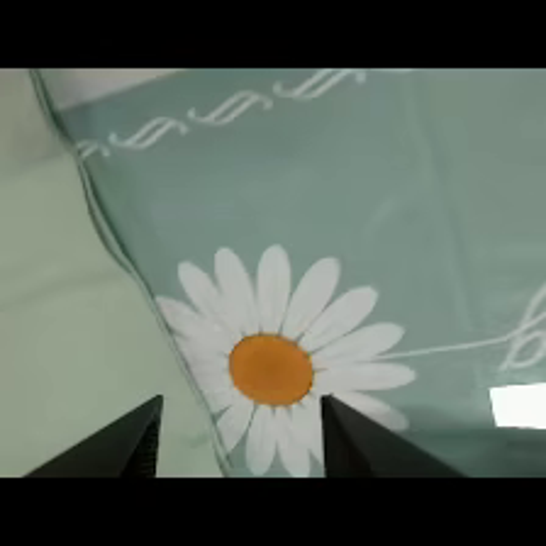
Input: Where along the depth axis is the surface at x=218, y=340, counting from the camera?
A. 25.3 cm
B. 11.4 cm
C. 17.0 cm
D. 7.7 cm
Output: A. 25.3 cm
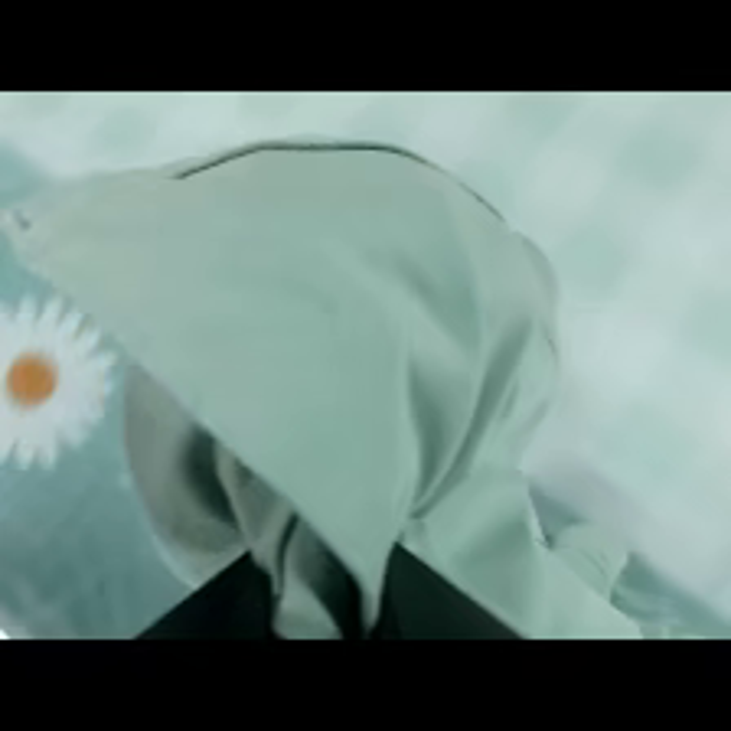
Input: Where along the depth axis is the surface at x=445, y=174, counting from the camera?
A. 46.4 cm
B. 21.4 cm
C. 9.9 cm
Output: A. 46.4 cm
